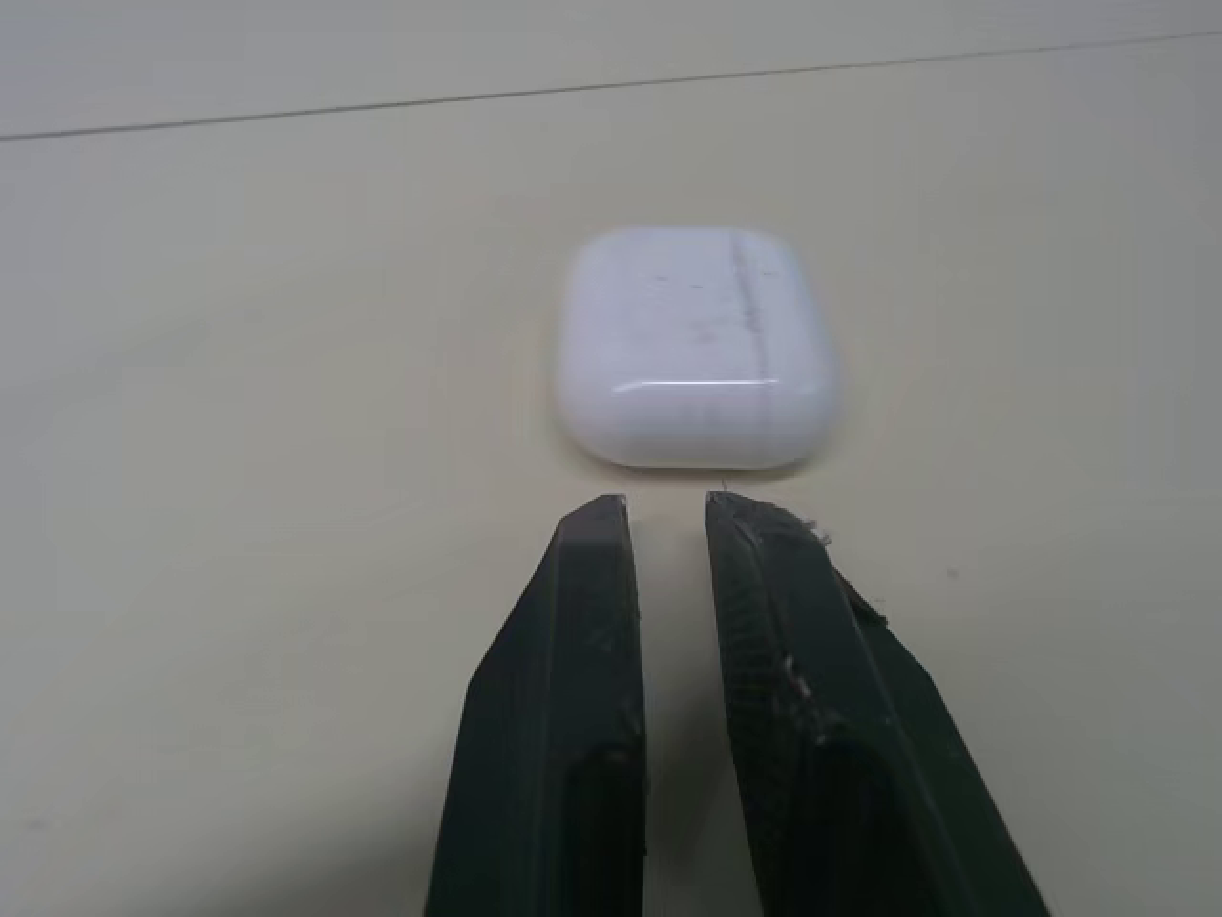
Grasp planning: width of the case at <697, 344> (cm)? 4.1 cm
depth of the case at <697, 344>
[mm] 108 mm
